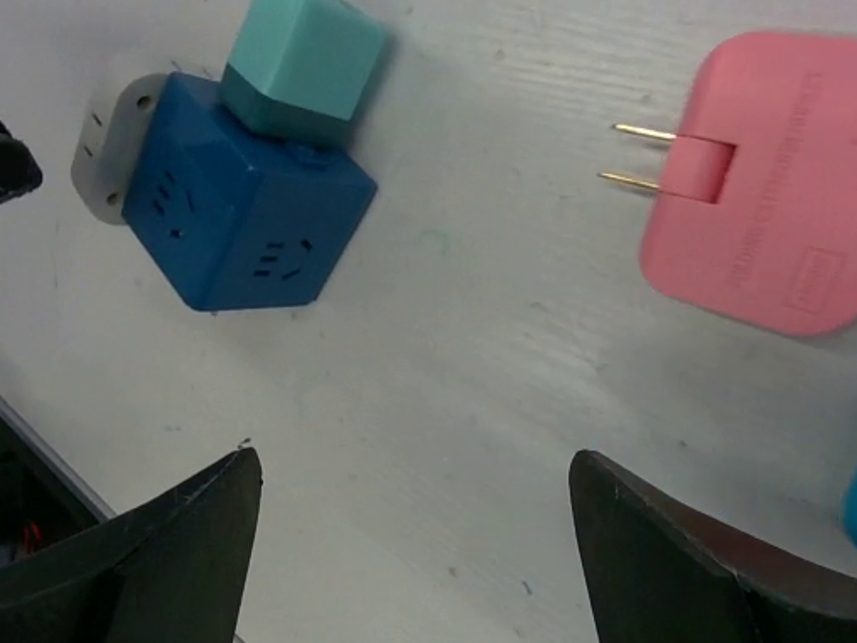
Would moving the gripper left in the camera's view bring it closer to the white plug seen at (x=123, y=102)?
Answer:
yes
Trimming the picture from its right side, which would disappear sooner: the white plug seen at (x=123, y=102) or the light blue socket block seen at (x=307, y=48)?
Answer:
the light blue socket block
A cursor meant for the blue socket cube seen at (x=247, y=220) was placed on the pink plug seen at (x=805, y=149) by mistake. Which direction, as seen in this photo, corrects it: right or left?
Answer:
left
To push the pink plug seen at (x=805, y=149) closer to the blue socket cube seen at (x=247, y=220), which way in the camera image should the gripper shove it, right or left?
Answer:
left
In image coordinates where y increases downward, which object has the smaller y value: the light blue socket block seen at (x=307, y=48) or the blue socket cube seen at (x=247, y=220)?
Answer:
the light blue socket block
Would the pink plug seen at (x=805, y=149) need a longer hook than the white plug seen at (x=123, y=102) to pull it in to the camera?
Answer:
no
